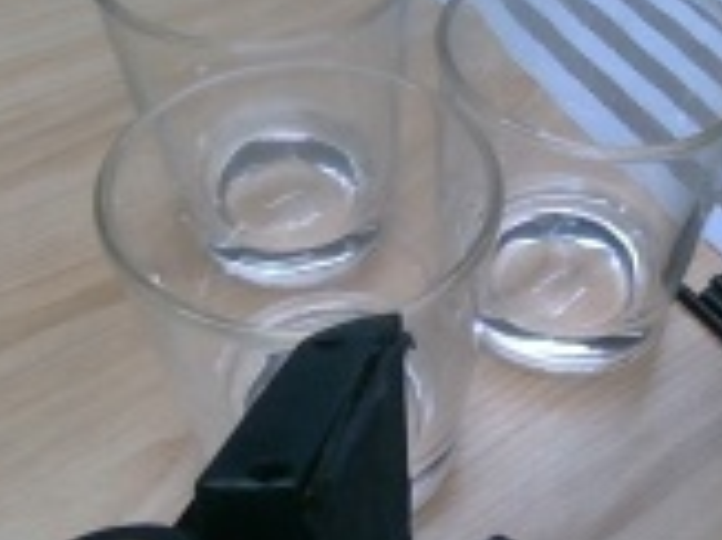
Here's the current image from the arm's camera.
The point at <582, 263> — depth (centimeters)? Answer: Somewhere near 21.9 centimeters.
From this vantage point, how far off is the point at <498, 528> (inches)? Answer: Close to 8.9 inches.
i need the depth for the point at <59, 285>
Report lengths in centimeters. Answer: Somewhere near 28.2 centimeters.
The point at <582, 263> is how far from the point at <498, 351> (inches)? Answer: The distance is about 1.9 inches.
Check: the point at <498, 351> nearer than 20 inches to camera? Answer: Yes
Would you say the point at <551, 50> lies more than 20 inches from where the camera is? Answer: No
